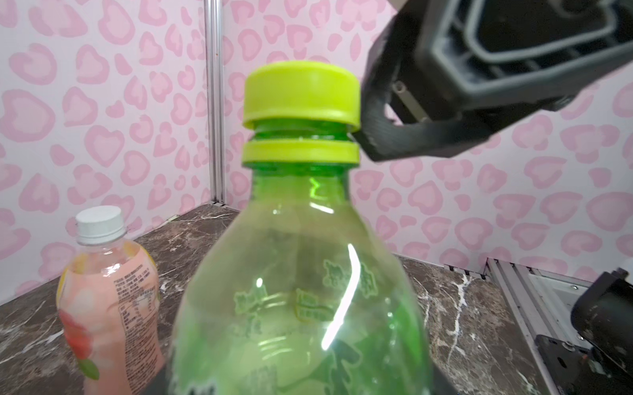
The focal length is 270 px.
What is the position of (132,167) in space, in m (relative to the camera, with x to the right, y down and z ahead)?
(-0.400, -0.061, 0.552)

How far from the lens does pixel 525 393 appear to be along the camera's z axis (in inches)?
13.89

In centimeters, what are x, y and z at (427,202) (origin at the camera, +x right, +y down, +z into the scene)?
(25.8, 0.9, 64.2)

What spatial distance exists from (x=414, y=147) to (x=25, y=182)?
0.575 metres

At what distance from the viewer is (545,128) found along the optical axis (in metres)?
0.531

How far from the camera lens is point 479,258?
63.7cm

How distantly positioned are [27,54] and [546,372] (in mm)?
842

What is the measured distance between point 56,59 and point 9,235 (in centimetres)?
27.0

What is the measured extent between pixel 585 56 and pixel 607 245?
69.0 cm

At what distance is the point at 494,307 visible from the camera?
48.3cm

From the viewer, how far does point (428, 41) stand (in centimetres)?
6.0

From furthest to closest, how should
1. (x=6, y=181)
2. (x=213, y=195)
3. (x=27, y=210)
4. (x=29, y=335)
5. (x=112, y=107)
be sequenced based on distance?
(x=213, y=195)
(x=112, y=107)
(x=27, y=210)
(x=6, y=181)
(x=29, y=335)

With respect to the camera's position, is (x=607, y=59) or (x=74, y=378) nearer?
(x=607, y=59)

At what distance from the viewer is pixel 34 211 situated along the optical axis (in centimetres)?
40.8

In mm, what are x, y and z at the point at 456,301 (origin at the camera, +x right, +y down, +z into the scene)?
(239, 166, 486)

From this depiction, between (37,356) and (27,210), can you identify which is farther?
(27,210)

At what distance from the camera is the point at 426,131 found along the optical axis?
10.0 cm

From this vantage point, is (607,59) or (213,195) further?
(213,195)

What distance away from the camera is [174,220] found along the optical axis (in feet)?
2.078

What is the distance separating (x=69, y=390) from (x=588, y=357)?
22.56 inches

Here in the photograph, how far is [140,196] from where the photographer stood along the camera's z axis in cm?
58.2

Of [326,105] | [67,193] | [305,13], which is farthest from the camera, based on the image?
[305,13]
